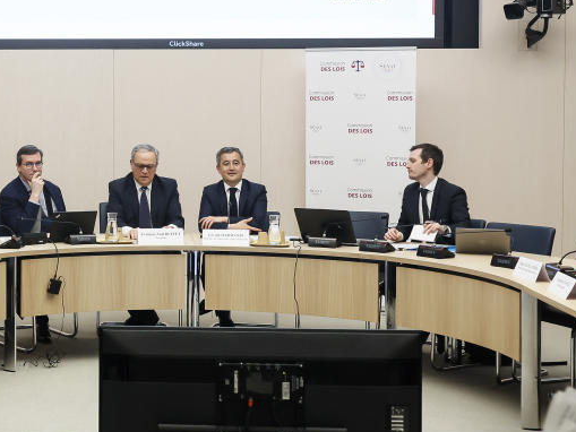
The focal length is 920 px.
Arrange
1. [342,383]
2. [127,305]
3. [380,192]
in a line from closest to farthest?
1. [342,383]
2. [127,305]
3. [380,192]

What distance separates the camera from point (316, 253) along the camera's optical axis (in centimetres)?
578

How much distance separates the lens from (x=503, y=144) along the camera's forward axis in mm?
7836

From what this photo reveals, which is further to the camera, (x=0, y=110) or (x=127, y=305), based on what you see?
(x=0, y=110)

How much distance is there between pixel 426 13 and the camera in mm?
7715

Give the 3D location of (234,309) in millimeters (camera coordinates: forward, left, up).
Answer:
(6091, 352, -620)

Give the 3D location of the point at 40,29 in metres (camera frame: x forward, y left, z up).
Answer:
(7.85, 2.08, 1.56)

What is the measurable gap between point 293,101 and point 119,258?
2.60 metres

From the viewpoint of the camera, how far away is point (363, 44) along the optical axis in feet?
25.3

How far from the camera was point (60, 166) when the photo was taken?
7956 millimetres

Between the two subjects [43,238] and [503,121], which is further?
[503,121]

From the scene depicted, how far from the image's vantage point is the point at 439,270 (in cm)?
515

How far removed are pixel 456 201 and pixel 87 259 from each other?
2460 millimetres

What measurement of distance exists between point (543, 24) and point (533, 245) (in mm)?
2751

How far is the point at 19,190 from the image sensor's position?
647cm

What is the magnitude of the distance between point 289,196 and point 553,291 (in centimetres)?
414

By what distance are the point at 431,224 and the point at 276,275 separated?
3.46ft

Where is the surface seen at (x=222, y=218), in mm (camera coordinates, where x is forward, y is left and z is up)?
(6601, 469, -21)

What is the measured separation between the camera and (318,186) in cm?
768

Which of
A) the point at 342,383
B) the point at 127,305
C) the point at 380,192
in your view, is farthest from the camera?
the point at 380,192

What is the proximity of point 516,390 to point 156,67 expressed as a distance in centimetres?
430

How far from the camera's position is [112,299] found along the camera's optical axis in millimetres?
5933

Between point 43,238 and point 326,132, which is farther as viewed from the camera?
point 326,132
